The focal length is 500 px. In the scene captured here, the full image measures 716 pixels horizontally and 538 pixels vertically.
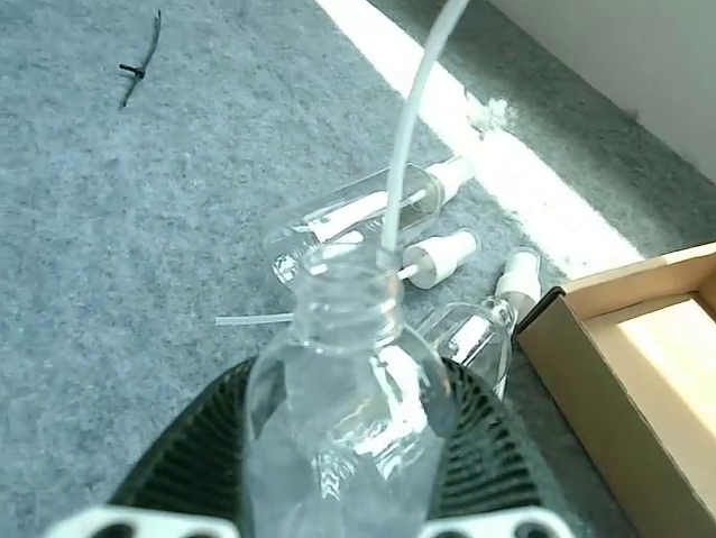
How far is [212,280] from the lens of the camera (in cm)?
23.0

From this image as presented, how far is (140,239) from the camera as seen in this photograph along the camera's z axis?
0.767 ft

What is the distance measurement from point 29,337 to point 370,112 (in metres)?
0.24

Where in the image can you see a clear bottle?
(341, 404)

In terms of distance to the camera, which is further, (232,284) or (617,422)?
(232,284)

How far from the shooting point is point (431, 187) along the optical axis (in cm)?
27.7

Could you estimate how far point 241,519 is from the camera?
0.08m

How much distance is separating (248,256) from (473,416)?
6.52 inches

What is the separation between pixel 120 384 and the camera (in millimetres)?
192

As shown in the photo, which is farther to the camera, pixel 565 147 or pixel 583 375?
pixel 565 147

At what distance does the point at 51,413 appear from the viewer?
17.9cm

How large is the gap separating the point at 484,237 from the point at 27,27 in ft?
0.99

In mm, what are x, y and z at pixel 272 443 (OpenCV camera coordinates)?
(-17, 35, 102)

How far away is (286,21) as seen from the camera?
39.3 centimetres

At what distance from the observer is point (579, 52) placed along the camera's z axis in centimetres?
46.9

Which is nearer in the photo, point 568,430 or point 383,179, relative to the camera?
point 568,430

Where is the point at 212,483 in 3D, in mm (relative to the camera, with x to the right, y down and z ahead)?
(-24, 36, 86)

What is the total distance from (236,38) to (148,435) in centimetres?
28.3
